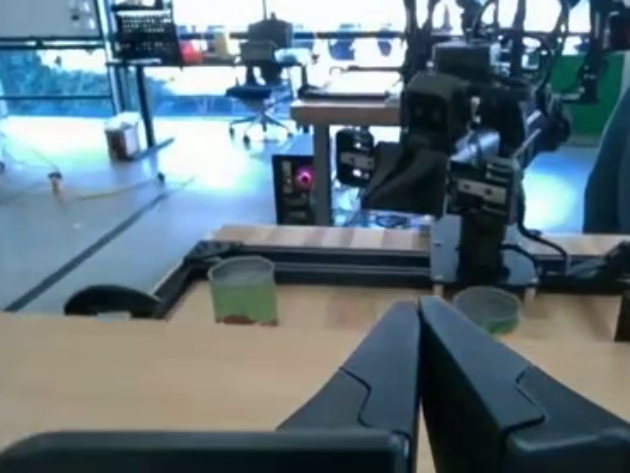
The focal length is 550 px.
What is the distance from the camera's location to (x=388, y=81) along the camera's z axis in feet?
6.488

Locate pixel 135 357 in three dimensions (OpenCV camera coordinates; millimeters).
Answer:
(-97, 66, 311)

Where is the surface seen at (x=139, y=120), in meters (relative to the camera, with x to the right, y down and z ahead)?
(-1.137, -0.760, 3.696)

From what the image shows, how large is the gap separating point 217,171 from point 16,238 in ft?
4.110

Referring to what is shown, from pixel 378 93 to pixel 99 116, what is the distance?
2645mm

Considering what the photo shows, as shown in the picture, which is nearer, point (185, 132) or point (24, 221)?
point (24, 221)

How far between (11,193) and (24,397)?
11.541 feet

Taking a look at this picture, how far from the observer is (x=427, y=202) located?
47.8 centimetres

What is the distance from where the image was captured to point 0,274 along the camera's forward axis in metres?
2.433

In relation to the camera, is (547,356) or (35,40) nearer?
(547,356)

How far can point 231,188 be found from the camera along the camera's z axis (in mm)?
3317

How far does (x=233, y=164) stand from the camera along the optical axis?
3719 mm

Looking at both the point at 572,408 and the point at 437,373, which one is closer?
the point at 572,408

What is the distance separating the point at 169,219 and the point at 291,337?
2713 millimetres

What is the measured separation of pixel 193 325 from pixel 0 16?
156.08 inches

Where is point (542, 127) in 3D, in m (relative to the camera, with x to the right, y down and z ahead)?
(0.309, -0.148, 0.723)

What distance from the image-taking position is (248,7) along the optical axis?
347.6 centimetres

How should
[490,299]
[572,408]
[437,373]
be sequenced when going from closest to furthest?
[572,408] < [437,373] < [490,299]

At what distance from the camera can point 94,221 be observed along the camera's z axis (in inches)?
116.15

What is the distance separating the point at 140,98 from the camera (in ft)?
12.044

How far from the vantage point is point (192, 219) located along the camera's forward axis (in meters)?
2.920

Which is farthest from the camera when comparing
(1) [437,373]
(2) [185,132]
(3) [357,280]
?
(2) [185,132]

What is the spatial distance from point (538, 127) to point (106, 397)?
2.089 ft
